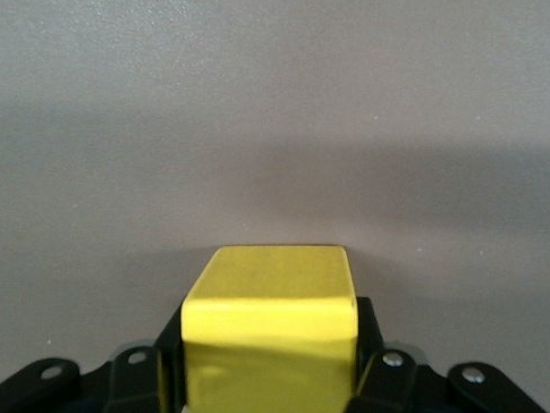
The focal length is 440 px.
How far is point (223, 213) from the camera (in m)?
0.167
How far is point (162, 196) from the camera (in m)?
0.166
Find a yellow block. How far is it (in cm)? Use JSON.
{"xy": [270, 305], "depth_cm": 12.2}
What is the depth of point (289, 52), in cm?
15.7
